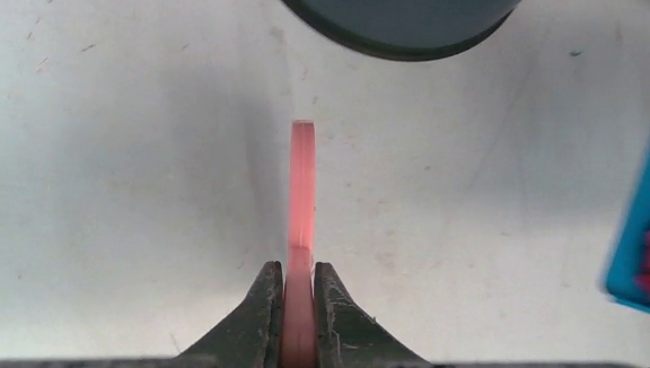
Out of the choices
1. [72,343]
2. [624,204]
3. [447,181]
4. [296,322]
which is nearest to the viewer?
[296,322]

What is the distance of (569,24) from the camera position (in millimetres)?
400

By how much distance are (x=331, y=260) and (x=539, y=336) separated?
0.552ft

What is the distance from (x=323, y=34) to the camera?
1.134ft

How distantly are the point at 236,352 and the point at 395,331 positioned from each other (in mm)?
267

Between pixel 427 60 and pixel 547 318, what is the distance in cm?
20.9

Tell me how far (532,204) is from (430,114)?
0.10 m

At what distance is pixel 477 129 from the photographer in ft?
1.20

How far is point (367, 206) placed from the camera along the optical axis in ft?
1.11

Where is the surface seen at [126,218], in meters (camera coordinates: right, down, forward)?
(-0.124, 0.022, 0.299)

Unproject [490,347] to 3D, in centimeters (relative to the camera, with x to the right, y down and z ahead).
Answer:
(11.9, 11.7, 34.3)

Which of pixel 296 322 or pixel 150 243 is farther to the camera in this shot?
pixel 150 243

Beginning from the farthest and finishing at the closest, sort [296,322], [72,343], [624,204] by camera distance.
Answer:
[624,204] > [72,343] > [296,322]

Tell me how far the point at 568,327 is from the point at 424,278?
0.12 meters

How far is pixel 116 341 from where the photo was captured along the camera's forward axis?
0.29 metres

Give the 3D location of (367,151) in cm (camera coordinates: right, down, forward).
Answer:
(2.9, -2.2, 34.4)

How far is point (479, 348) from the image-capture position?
0.34m

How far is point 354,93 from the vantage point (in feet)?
1.14

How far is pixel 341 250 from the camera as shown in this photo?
32.8 cm

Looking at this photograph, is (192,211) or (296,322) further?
(192,211)

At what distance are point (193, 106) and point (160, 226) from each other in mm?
81

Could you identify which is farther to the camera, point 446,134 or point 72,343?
point 446,134

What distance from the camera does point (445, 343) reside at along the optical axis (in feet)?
1.10
